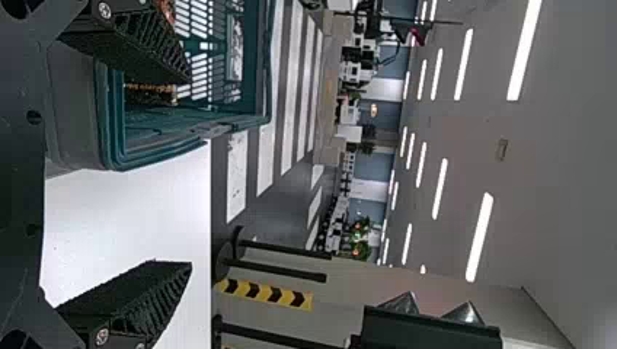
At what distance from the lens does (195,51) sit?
1.493 feet

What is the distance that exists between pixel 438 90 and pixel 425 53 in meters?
2.79

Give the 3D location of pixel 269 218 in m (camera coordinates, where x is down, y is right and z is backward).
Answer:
(0.581, -0.490, -4.004)

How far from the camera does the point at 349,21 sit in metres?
6.25

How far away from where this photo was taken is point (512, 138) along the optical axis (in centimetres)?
353.9

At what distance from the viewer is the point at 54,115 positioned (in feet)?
0.59

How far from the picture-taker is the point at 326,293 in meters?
2.64

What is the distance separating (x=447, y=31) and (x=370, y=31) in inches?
91.52

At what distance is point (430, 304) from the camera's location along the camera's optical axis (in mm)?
2592

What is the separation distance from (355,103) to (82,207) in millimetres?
9380

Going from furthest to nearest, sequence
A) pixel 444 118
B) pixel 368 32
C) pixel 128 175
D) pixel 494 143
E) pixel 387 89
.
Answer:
pixel 387 89 > pixel 368 32 > pixel 444 118 > pixel 494 143 > pixel 128 175

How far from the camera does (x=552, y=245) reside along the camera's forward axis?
2.61 meters

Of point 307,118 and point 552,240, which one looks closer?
point 552,240

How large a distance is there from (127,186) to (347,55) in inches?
355.85

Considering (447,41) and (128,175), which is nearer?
(128,175)

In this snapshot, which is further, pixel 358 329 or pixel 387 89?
pixel 387 89

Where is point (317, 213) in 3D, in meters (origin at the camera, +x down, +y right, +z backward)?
(1.135, 0.263, -8.960)

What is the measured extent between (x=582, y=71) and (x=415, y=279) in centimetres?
222.6

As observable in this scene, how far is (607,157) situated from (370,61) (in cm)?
752.8

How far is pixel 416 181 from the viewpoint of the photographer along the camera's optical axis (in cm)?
869.0

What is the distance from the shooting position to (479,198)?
4.27 m

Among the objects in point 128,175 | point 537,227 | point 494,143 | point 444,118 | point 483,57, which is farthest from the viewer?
point 444,118

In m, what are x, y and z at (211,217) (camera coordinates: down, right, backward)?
(0.332, -0.724, -2.357)
